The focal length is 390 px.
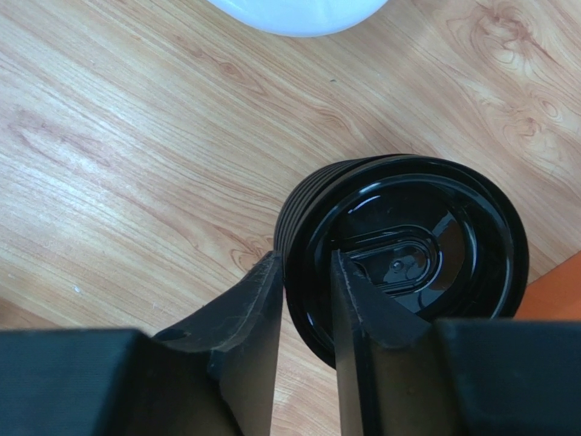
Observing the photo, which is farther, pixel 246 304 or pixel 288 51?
pixel 288 51

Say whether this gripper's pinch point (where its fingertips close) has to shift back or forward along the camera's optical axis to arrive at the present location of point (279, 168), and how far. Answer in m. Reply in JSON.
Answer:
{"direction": "forward", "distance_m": 0.071}

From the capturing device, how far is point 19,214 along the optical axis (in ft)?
0.686

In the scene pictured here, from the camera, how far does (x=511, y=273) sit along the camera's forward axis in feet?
0.474

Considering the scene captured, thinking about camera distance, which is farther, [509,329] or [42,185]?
[42,185]

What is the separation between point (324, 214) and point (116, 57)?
0.143 metres

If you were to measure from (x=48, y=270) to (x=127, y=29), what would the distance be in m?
0.134

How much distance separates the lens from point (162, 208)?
0.217 meters

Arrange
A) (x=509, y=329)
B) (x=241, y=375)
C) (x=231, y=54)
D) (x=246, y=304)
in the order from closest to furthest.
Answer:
(x=509, y=329) → (x=241, y=375) → (x=246, y=304) → (x=231, y=54)

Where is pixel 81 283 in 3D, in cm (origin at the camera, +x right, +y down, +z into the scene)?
(-11.5, 3.6, 21.8)

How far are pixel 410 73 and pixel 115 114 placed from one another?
16.3cm

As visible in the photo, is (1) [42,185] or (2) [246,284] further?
(1) [42,185]

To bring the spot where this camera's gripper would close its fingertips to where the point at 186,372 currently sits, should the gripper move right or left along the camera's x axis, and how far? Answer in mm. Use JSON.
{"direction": "left", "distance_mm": 18}

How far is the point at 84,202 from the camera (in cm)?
21.2

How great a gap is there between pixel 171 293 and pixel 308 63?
0.149 metres

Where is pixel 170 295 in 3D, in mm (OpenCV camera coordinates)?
(-68, 44, 225)

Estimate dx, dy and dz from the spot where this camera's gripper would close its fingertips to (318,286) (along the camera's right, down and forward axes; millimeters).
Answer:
(5, 9, -4)

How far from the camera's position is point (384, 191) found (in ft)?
0.474

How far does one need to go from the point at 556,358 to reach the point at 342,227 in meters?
0.115

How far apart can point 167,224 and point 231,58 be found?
96 millimetres

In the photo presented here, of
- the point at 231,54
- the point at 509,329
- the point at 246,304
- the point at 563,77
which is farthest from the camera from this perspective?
the point at 563,77

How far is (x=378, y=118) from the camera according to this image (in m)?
0.221

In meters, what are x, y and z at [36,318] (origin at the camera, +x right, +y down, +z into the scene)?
(-0.140, 0.055, 0.219)

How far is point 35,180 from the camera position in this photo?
0.207 metres

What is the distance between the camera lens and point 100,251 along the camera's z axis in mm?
217

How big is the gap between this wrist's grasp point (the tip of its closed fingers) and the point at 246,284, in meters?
0.043

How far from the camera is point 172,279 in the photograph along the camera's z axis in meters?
0.224
